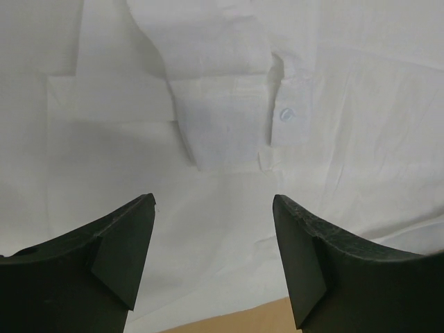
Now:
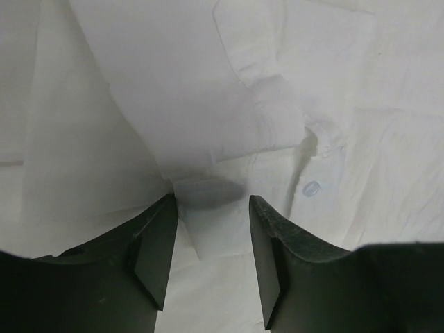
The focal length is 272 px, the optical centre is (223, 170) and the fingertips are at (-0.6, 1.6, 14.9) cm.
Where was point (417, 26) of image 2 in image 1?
out of view
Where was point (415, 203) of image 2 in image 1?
[390, 142]
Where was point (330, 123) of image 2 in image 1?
[295, 56]
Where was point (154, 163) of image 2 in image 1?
[165, 81]
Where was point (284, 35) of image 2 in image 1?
out of view
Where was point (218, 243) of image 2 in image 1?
[213, 154]
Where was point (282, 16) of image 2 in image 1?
out of view
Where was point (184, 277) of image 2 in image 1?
[184, 189]
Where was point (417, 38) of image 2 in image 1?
out of view
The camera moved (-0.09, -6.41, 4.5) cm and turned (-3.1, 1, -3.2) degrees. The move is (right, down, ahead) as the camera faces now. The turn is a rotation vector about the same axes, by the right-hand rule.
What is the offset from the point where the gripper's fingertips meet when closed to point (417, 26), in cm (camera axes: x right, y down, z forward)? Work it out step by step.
In image 1: out of view, so can't triangulate
Estimated depth ≈ 16.7 cm
Right of the camera ≈ 12.0 cm
Down from the camera ≈ -9.0 cm
Offset = (right, down, depth) − fingertips = (12.0, -9.0, 16.7) − (-0.6, 1.6, 14.9) = (12.6, -10.6, 1.8) cm
Between the fingers? no
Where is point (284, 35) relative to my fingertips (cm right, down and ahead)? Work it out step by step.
In image 1: out of view, so can't triangulate
Estimated depth ≈ 13.5 cm
Right of the camera = (x − centre x) × depth ÷ focal length = (284 − 223) × 13.5 ÷ 272 = 3.0 cm
Down from the camera = (y − centre y) × depth ÷ focal length = (35 − 170) × 13.5 ÷ 272 = -6.7 cm
Offset = (right, down, depth) − fingertips = (3.0, -6.7, 13.5) − (-0.6, 1.6, 14.9) = (3.6, -8.3, -1.4) cm
Between the fingers? no
